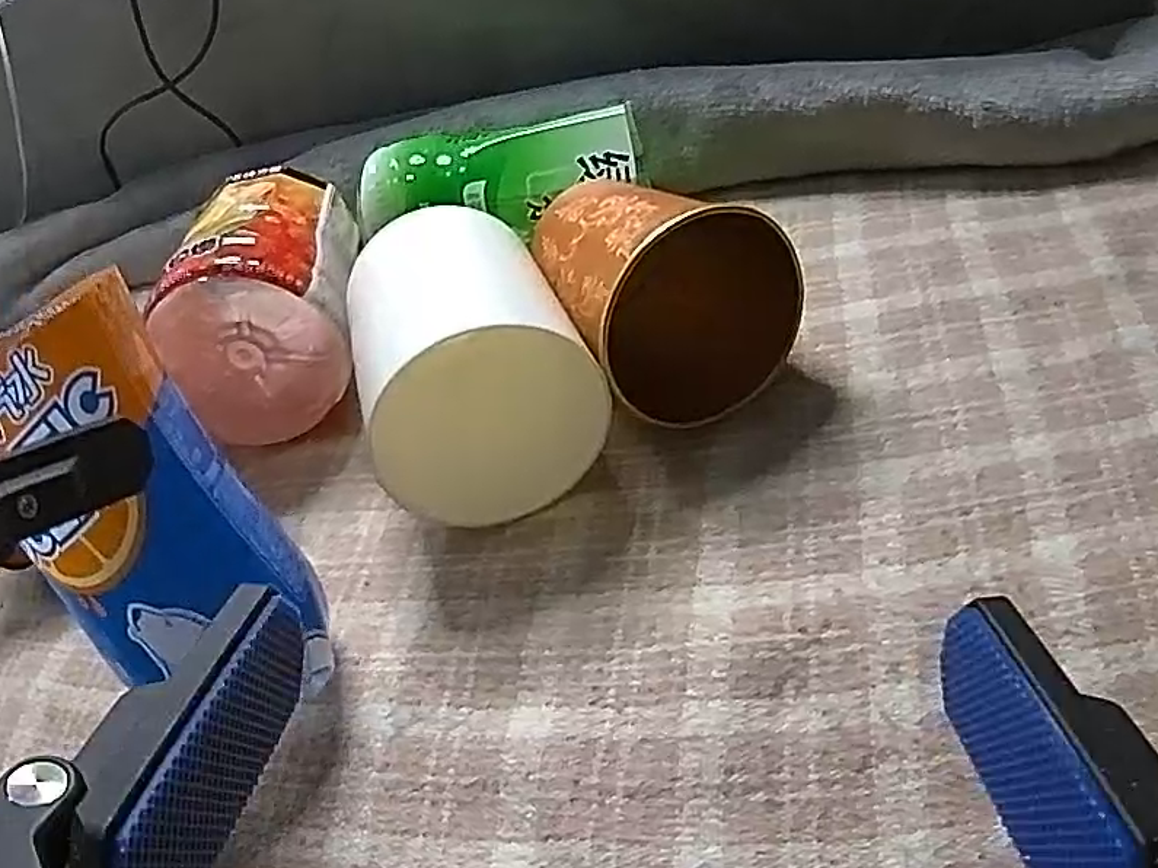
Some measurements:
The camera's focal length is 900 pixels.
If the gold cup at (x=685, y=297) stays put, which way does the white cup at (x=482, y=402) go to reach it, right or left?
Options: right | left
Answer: right
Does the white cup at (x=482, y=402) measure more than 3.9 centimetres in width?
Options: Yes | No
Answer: Yes
